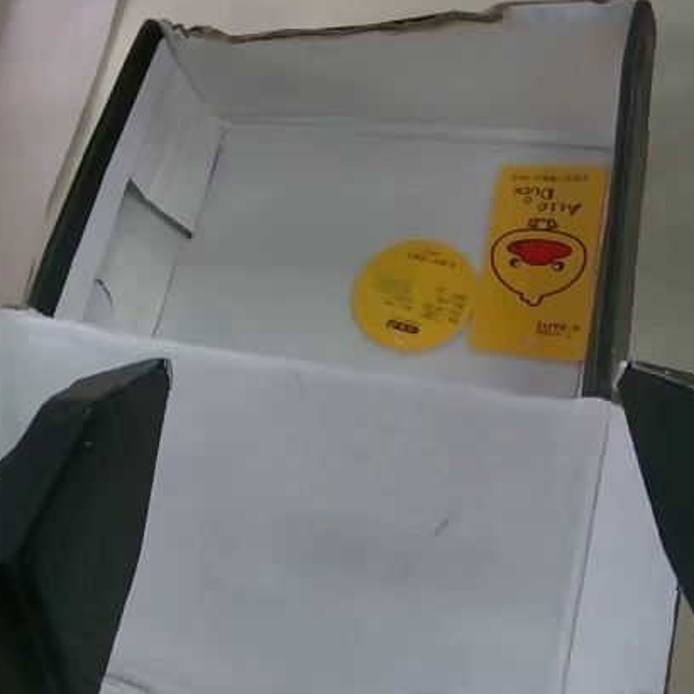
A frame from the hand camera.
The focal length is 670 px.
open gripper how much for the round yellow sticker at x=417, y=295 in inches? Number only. 1.7
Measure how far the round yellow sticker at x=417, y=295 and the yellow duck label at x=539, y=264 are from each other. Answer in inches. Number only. 1.7
